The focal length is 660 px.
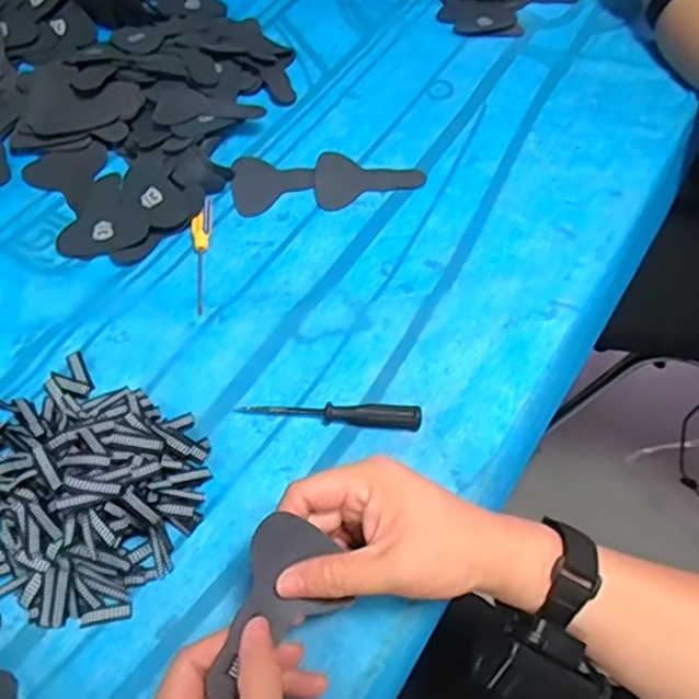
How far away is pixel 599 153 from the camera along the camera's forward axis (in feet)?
2.02

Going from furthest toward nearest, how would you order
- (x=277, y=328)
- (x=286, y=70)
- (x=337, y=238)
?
(x=286, y=70), (x=337, y=238), (x=277, y=328)

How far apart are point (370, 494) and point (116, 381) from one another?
9.22 inches

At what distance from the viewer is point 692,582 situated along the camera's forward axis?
1.277 feet

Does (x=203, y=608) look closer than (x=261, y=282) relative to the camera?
Yes

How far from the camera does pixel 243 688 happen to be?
0.33m

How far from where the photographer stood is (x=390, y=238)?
0.57 meters

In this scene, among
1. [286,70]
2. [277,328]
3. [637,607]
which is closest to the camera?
[637,607]

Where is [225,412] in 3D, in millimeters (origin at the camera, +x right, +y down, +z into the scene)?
(-91, 46, 484)

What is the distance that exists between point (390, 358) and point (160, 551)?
0.698ft

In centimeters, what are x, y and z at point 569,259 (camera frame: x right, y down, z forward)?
(18.3, -7.5, 55.3)

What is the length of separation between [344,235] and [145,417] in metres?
0.23

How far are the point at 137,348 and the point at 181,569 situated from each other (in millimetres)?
177

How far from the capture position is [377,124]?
669 millimetres

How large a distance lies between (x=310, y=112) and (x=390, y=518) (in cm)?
46.2

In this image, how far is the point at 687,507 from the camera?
117.2 cm

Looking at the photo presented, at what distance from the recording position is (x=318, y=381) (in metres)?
0.50

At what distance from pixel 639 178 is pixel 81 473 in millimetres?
519

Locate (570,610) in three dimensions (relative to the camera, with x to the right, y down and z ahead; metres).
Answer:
(0.124, 0.147, 0.373)

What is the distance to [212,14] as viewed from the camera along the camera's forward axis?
760 mm

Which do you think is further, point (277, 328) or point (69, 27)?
point (69, 27)

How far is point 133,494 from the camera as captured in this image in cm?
41.7
